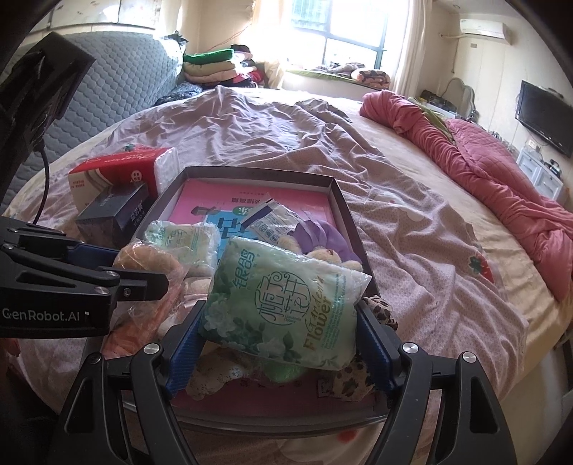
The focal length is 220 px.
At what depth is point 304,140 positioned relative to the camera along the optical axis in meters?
0.470

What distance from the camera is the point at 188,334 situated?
0.082m

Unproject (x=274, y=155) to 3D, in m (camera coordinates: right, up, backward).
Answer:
(-0.015, 0.163, -0.382)

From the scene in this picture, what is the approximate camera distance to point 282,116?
680mm

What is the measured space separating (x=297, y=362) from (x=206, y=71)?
2.022 meters

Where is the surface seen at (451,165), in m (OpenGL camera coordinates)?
(0.554, 0.259, -0.531)

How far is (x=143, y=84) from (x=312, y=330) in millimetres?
1473

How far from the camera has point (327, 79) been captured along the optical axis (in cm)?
220.9

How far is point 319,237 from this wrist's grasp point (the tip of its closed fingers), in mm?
62

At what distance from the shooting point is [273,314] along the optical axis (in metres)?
0.094

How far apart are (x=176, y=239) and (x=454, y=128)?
3.875 feet

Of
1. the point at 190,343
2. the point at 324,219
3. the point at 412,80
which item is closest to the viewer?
the point at 190,343

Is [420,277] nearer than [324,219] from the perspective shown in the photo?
Yes

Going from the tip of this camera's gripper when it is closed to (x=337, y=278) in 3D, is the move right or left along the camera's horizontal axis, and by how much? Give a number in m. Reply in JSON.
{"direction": "right", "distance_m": 0.025}

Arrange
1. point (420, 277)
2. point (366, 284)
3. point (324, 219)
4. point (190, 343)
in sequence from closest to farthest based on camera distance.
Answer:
point (190, 343) < point (366, 284) < point (420, 277) < point (324, 219)

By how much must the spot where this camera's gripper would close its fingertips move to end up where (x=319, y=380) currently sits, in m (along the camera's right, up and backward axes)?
(0.026, -0.064, -0.011)

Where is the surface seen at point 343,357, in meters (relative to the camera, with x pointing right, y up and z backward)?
(0.030, -0.055, -0.094)

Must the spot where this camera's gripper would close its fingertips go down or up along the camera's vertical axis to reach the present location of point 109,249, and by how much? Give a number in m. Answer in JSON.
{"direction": "up", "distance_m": 0.033}

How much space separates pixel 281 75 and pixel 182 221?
256.6cm

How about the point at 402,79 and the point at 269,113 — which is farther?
the point at 402,79

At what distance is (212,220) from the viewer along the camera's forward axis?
0.254 m

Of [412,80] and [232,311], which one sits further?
[412,80]

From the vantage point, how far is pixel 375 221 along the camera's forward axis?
0.946 feet

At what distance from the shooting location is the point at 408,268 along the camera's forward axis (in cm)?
22.9

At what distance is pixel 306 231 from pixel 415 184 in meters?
0.320

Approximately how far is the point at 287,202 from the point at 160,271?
7.78 inches

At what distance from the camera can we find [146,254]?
132mm
